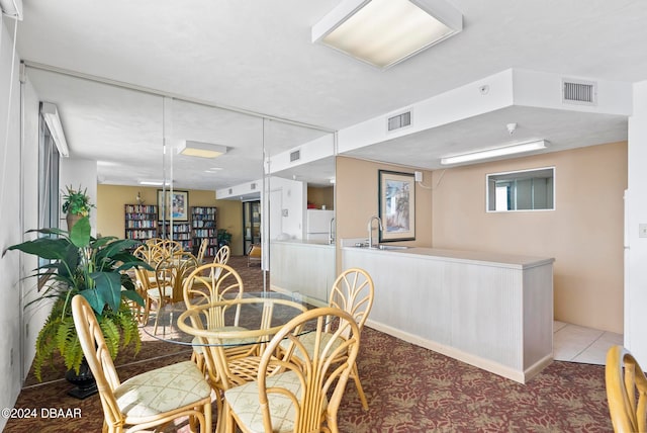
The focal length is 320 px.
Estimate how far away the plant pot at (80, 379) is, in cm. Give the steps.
Endpoints: (82, 359), (96, 393)
Physical size ≈ 26.9 cm
Apparent size = √((96 - 82)² + (393 - 359)²) = 37 px
Distance = focal length · physical size / apparent size = 320 · 26.9 / 37 = 232.6 cm
